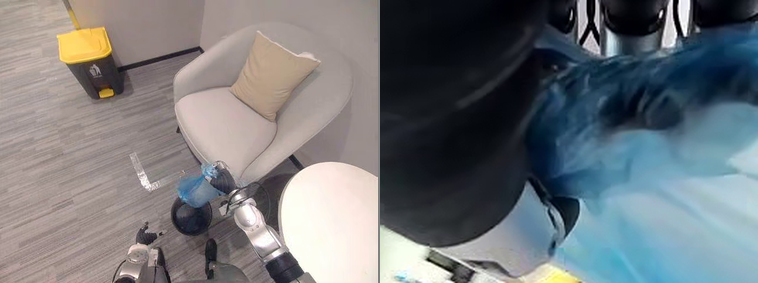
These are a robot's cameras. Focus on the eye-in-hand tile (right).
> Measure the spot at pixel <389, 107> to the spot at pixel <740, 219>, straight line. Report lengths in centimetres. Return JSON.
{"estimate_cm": 13.6}
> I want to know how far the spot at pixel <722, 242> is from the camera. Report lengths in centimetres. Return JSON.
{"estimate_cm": 15.0}
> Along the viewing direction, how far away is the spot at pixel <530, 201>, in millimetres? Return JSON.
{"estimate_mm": 95}
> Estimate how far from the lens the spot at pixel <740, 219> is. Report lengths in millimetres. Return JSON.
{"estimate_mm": 155}
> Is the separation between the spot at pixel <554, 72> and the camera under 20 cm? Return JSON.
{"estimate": true}
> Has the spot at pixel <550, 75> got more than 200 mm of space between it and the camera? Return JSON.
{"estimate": false}
